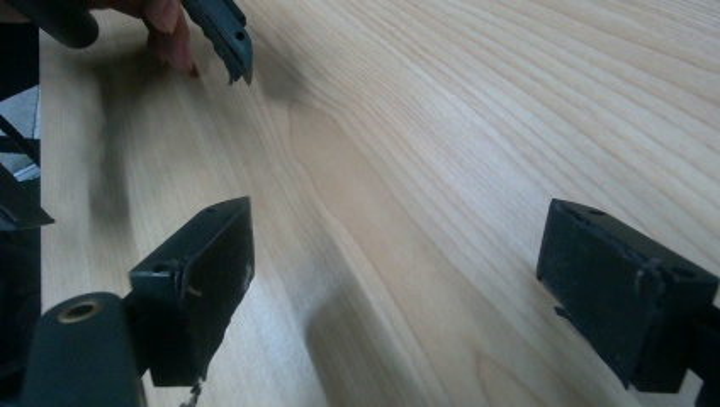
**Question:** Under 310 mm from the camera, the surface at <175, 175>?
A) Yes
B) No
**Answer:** A)

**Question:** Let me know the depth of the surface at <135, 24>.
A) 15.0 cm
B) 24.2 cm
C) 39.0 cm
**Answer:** B)

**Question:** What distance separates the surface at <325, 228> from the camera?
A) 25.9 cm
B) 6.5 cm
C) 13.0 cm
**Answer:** C)

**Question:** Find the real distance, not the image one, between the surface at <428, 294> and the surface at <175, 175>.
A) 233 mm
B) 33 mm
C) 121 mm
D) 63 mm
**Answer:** C)

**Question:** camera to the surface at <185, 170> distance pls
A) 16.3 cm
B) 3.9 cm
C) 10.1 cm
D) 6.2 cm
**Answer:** A)

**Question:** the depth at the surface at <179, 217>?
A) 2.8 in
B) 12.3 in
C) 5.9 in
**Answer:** C)

